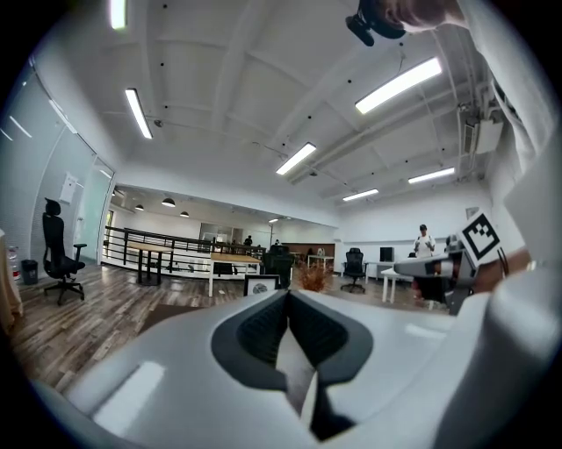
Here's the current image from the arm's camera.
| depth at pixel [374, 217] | 438 cm |
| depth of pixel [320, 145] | 289 cm |
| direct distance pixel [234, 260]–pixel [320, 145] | 322 cm |
